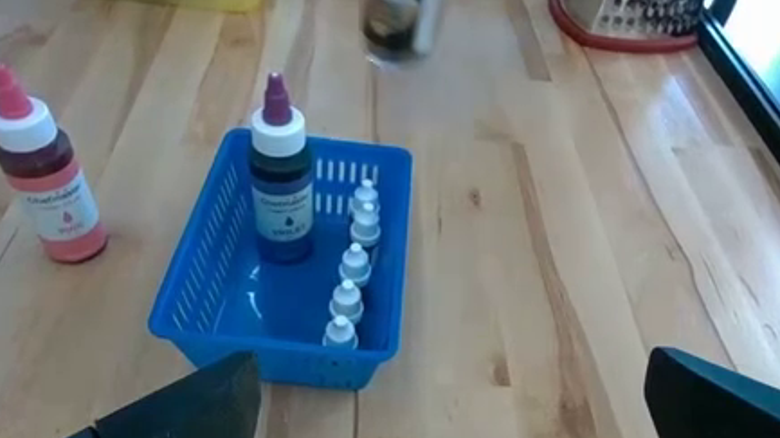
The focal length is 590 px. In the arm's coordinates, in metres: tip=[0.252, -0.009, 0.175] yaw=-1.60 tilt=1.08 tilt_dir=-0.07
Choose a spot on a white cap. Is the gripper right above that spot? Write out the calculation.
White cap: pixel (278, 137)
Going straight down, the gripper lands: below the picture
Error right in the picture ≈ -0.073 m
Error up in the picture ≈ 0.192 m
Picture right, in the arm's axes = (cos(yaw), sin(yaw)) = (cos(-1.60), sin(-1.60)) = (-0.029, -1.000)
Picture up, in the arm's axes = (-sin(yaw), cos(yaw)) = (1.000, -0.029)
Move = error right × picture right + error up × picture up = -0.073 × (-0.029, -1.000) + 0.192 × (1.000, -0.029) = (0.194, 0.067) m
Goal = tip + move = (0.252, -0.009) + (0.194, 0.067) = (0.446, 0.058) m
Distance to move = √(0.194² + 0.067²) = 0.205 m
Lined up (within 0.02 m)? 0.205 ≥ 0.02, so no
